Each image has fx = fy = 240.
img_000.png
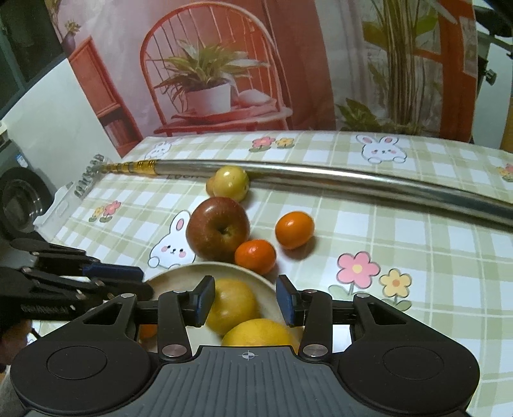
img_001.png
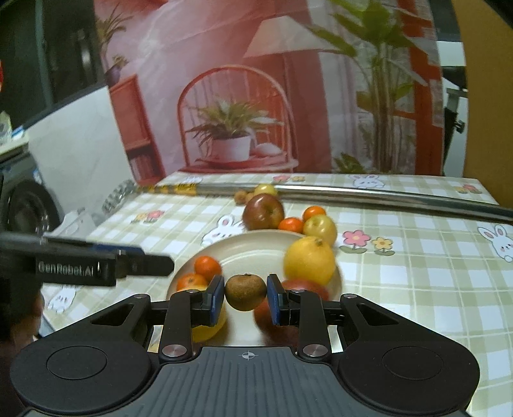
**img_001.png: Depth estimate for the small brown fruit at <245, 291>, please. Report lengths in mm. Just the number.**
127

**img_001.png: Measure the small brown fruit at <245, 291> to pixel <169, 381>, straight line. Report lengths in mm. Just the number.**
84

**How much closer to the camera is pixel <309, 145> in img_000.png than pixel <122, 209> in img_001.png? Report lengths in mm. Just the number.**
228

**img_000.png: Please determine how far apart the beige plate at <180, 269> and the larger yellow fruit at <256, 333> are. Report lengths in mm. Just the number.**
126

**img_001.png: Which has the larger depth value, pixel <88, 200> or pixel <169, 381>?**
pixel <88, 200>

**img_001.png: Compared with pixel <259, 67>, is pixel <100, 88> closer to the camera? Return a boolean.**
False

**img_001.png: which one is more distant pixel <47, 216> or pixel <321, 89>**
pixel <47, 216>

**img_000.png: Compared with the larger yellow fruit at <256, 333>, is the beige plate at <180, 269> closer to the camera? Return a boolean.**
False

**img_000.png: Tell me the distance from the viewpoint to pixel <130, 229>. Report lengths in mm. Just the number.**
345

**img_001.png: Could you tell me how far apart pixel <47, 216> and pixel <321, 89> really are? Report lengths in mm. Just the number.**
1637

